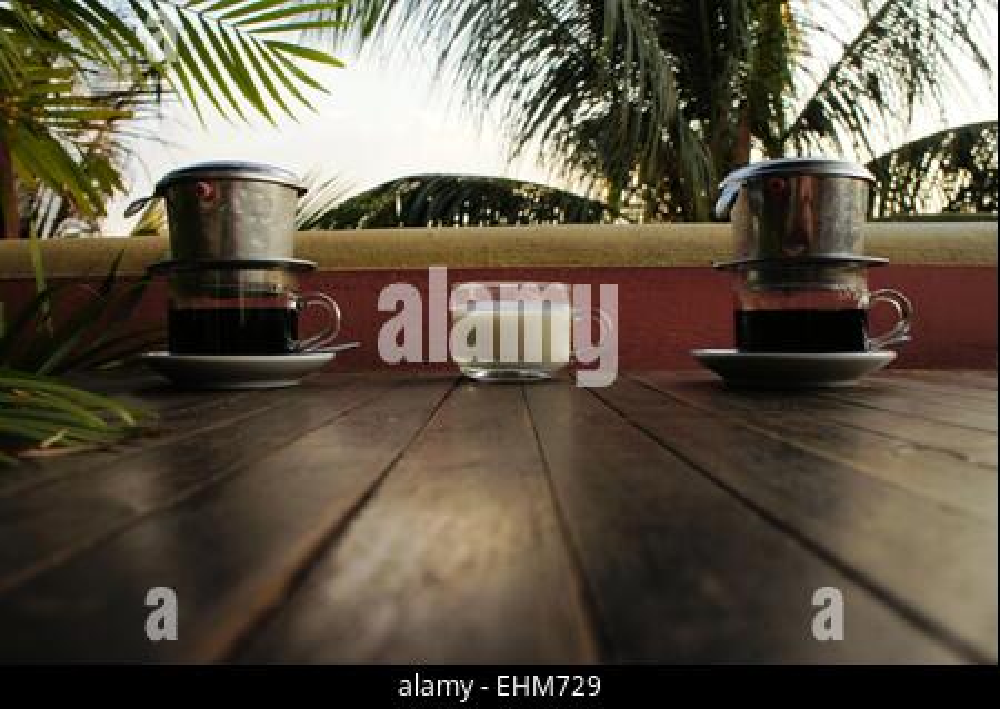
Width of the glass cup of milk please.

Approximately 75 mm.

Can you estimate how long the white saucer at pixel (241, 367) is?

Approximately 122 mm.

What's the distance from my viewpoint to the glass cup of milk?

Approximately 810 mm.

